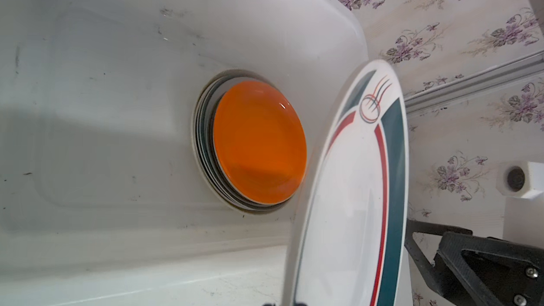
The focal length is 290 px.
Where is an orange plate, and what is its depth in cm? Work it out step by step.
Position in the image: (257, 128)
Edge pixels: (238, 83), (280, 201)
Span in pixels = sqrt((280 - 238)^2 + (201 - 83)^2) = 125 px
Physical span ≈ 15.3 cm
Distance = focal length * physical span / span in pixels = 290 * 15.3 / 125 = 35.5 cm
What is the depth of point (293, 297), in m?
0.084
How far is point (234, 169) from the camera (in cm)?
34.2
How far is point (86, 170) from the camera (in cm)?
28.5
